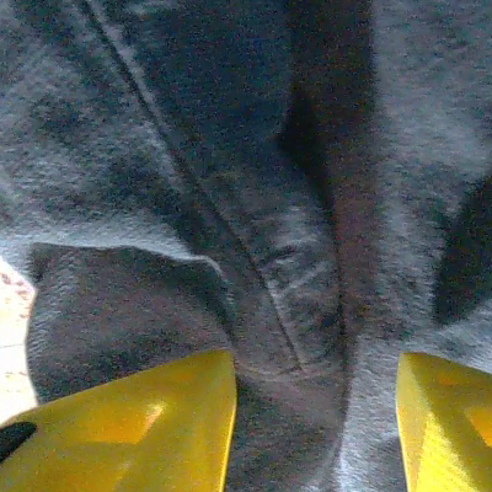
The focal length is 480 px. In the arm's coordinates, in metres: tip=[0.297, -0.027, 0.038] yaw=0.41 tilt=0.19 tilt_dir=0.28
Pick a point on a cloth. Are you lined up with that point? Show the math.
Cloth: pixel (100, 305)
Spot straight below the gripper: (312, 363)
Gap right in the image ≈ -0.038 m
Gap up in the image ≈ 0.015 m
Image right, in the arm's axes = (cos(yaw), sin(yaw)) = (cos(0.41), sin(0.41)) = (0.917, 0.399)
Image up, in the arm's axes = (-sin(yaw), cos(yaw)) = (-0.399, 0.917)
Move = gap right × image right + gap up × image up = -0.038 × (0.917, 0.399) + 0.015 × (-0.399, 0.917) = (-0.041, -0.001) m
New position = tip + move = (0.297, -0.027) + (-0.041, -0.001) = (0.256, -0.028) m
Distance to move = √((-0.041)² + (-0.001)²) = 0.041 m
Lined up (within 0.02 m)? 0.041 ≥ 0.02, so no
